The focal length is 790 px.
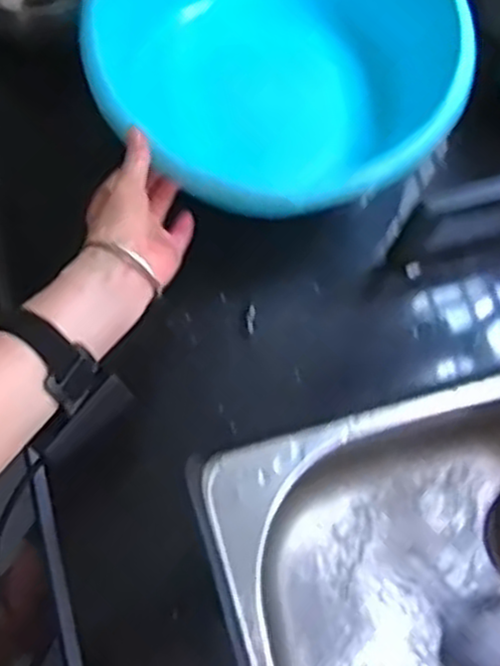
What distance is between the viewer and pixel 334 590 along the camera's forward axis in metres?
0.827

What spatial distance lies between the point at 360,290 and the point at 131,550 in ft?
1.672

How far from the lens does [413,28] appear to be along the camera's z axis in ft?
2.271

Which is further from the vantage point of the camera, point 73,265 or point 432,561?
point 432,561

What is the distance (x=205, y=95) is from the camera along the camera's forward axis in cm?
74.9

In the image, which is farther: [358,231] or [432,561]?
[432,561]

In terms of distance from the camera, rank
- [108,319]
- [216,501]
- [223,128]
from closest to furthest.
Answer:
[108,319] < [216,501] < [223,128]

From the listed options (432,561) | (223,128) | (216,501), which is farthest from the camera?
(432,561)

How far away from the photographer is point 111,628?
1.014m

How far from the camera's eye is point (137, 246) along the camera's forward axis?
0.519m

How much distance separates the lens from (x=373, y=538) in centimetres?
84.0

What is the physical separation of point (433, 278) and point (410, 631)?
351 mm

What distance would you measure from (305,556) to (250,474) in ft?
0.632

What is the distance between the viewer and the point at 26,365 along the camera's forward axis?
45.5cm

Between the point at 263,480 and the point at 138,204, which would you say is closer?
the point at 138,204

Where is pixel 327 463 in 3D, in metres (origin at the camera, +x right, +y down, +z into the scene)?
(0.071, 0.120, 0.783)

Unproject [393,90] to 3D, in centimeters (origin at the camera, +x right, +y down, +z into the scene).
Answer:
(13.1, -22.3, 71.5)

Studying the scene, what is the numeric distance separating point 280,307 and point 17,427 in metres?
0.300

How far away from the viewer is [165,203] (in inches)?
24.53

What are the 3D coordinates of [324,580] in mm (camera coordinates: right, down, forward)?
(70, 239, 826)

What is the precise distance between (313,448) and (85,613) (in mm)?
485

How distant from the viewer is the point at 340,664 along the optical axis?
2.666 ft

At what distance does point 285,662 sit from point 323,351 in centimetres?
31.6
